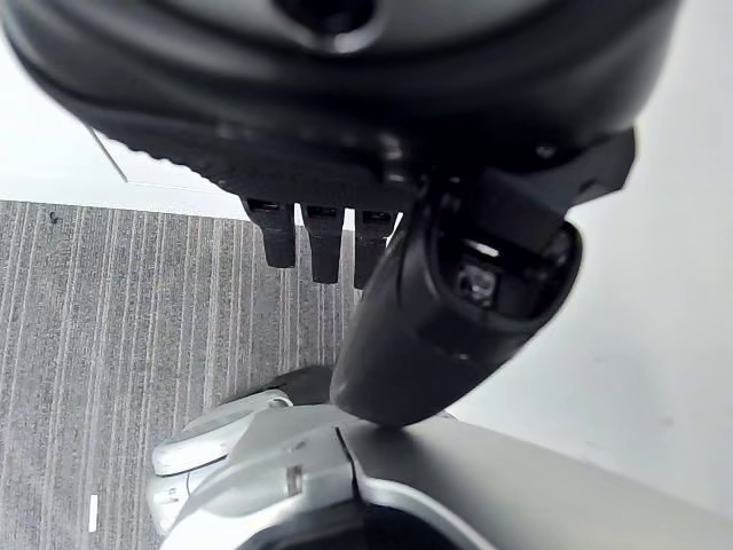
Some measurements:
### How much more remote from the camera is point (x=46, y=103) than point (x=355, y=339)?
roughly 27.3 cm

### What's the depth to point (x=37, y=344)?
roughly 50.5 cm

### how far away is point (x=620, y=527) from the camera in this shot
roughly 7.7 cm

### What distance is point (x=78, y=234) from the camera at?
roughly 54.5 cm

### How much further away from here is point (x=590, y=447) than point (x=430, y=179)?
roughly 12.4 cm

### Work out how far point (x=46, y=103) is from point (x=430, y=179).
roughly 48.2 cm

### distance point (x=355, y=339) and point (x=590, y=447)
roughly 17.2 cm

